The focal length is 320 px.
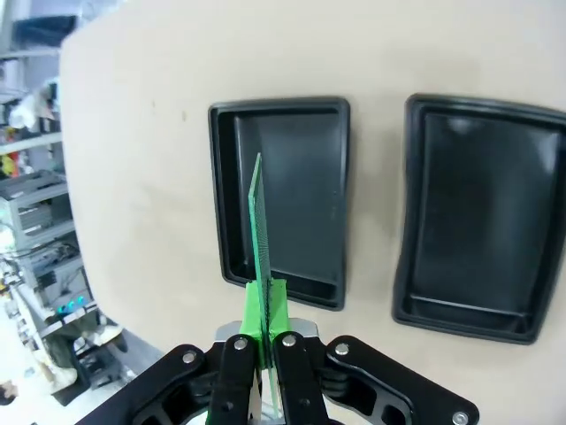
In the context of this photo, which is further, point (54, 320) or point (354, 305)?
point (54, 320)

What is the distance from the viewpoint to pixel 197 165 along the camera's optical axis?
35.4 centimetres

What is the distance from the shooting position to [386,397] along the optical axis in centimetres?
8.1

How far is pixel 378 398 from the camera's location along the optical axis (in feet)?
0.28

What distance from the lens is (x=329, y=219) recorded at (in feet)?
0.96

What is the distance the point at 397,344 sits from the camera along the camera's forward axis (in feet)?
0.97

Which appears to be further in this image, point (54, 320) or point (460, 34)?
point (54, 320)

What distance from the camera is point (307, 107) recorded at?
246mm

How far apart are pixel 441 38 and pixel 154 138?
34.2 cm

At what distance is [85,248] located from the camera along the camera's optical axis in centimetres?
57.0

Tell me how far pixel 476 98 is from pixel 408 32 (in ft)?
0.26

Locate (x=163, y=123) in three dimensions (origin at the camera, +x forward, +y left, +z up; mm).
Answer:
(364, 149, 117)

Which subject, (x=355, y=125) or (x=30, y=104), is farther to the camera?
(x=30, y=104)

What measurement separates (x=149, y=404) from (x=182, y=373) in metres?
0.02

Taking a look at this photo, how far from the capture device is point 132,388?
0.265 feet

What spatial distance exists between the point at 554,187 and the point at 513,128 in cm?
5.8

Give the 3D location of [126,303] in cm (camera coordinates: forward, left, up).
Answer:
(54.1, 29.9, -16.0)
